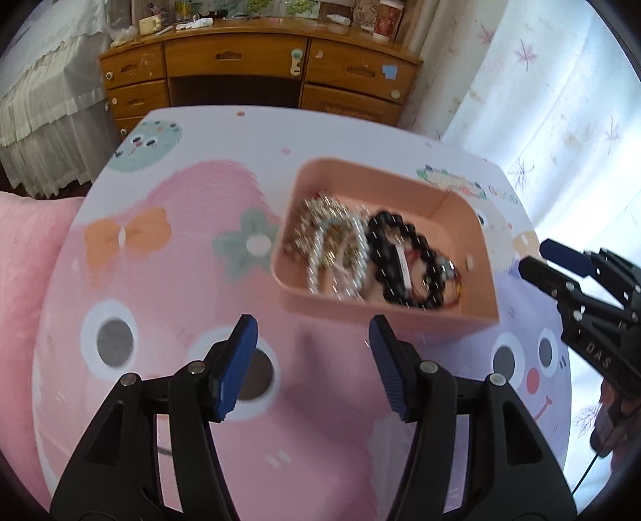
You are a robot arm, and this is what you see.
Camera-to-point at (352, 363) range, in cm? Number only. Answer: 16.8
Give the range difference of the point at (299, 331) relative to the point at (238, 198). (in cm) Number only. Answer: -5.3
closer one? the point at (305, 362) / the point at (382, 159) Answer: point at (305, 362)
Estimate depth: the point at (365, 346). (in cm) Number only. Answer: 17.7
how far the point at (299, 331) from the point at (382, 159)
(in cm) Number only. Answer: 23.8
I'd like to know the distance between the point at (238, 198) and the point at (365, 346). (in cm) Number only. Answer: 17.6
